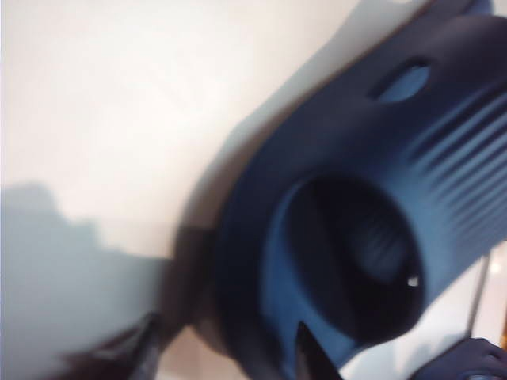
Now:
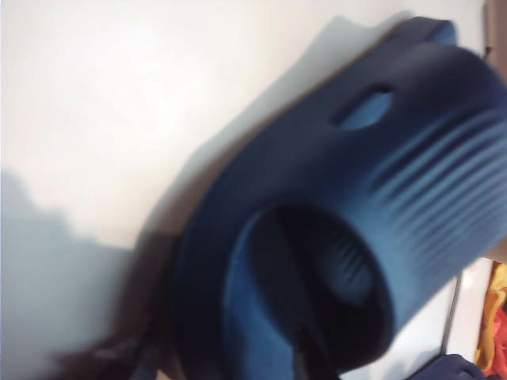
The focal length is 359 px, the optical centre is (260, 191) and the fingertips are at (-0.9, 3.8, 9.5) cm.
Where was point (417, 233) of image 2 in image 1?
[454, 205]
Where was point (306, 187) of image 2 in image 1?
[343, 157]
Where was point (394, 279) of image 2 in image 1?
[429, 250]
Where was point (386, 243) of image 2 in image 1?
[423, 213]
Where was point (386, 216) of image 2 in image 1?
[425, 186]
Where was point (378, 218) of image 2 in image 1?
[416, 187]
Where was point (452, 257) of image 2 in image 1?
[487, 231]
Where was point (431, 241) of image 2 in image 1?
[467, 213]
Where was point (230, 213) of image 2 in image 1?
[269, 187]
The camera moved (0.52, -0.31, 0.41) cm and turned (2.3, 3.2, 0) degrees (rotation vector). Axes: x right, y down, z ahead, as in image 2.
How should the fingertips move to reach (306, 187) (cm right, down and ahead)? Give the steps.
In image 1: (343, 157)
Lens distortion: small
Corrected for the turn = (343, 157) rotated by (-2.3, -3.2, 0) degrees = (322, 172)
Parallax in x = 322 − 306 = 16 px
Pixels from centre = 322 − 260 = 62 px
Depth = (focal length × move right − pixels from centre × move ahead) / parallax = (359 × 0.52 − 62 × 0.41) / 16 = (186.68 − 25.42) / 16 = 161.26 / 16 = 10.1 cm
Right of the camera = (x − centre x) × depth / focal length = (306 − 260) × 10.1 / 359 = 1.3 cm
Down from the camera = (y − centre y) × depth / focal length = (187 − 191) × 10.1 / 359 = -0.1 cm
From the fingertips = (right, down, depth) − fingertips = (1.3, -0.1, 10.1) − (-0.9, 3.8, 9.5) = (2.2, -3.9, 0.6) cm
Would the fingertips close on that exact spot? no
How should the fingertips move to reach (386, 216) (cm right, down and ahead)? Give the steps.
In image 1: (425, 186)
Lens distortion: small, but the point shifts too little to triangulate reliably
Depth ≈ 10.7 cm
Right of the camera = (x − centre x) × depth / focal length = (386 − 260) × 10.7 / 359 = 3.8 cm
Down from the camera = (y − centre y) × depth / focal length = (216 − 191) × 10.7 / 359 = 0.7 cm
From the fingertips = (right, down, depth) − fingertips = (3.8, 0.7, 10.7) − (-0.9, 3.8, 9.5) = (4.7, -3.1, 1.2) cm
Would the fingertips close on that exact spot? no
